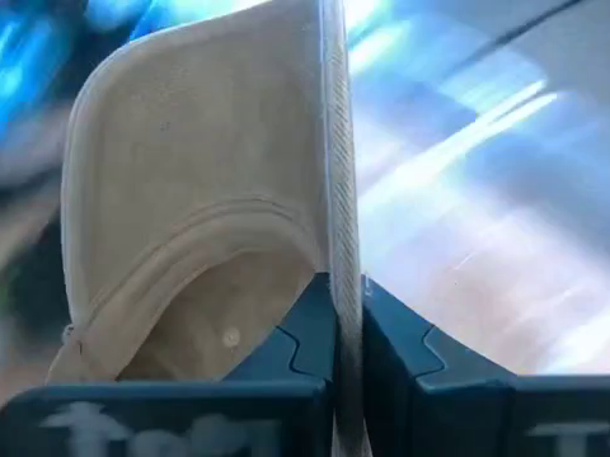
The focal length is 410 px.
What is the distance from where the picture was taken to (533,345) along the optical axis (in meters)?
0.389

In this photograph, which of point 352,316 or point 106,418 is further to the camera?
point 352,316

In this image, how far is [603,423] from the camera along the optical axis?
0.034 m

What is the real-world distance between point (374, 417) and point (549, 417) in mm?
52

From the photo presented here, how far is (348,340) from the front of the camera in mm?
85

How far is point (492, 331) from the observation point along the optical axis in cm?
39.5

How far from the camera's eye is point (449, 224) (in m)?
0.445

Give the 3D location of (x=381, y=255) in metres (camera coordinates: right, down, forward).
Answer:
(0.081, 0.029, 0.433)

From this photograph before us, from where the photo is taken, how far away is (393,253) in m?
0.432

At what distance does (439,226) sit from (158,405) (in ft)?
1.442

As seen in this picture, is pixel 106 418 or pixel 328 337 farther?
pixel 328 337

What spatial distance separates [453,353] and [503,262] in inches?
16.01

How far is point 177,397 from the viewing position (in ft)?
0.113

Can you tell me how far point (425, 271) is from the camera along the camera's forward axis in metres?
0.422

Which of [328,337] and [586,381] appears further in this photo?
[328,337]

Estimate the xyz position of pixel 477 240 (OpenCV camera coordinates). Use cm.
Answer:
(18.4, 1.3, 43.6)
